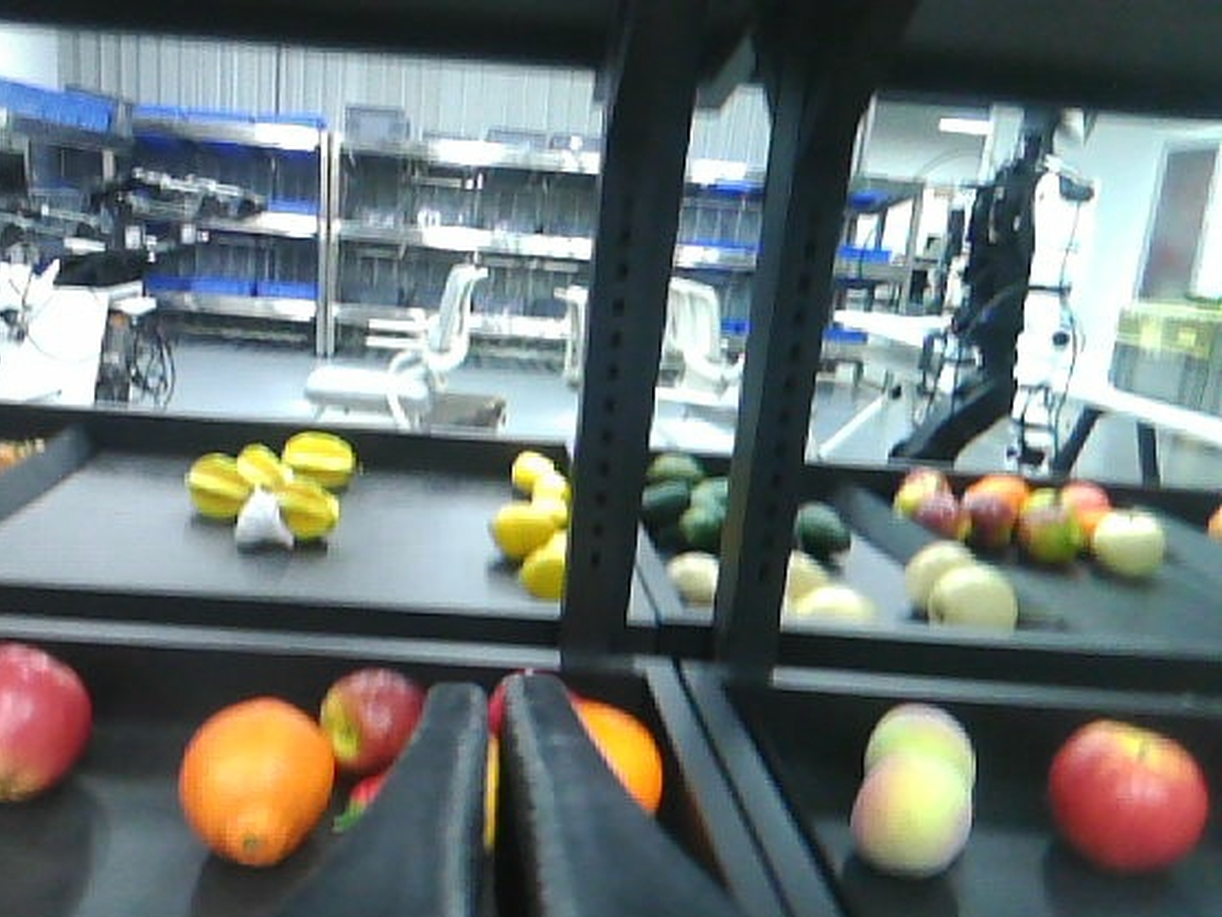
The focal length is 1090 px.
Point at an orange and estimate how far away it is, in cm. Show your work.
Location: (253, 777)
Endpoints: (202, 725), (309, 832)
Size in the image = √((309 − 202)² + (832 − 725)²) = 151 px
Real size ≈ 9.4 cm
Distance from the camera = focal length × real size ÷ size in the image = 1090 × 9.4 ÷ 151 = 67.9 cm
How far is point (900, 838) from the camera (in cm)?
70.0
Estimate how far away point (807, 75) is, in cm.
75.9
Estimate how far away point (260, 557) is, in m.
1.222
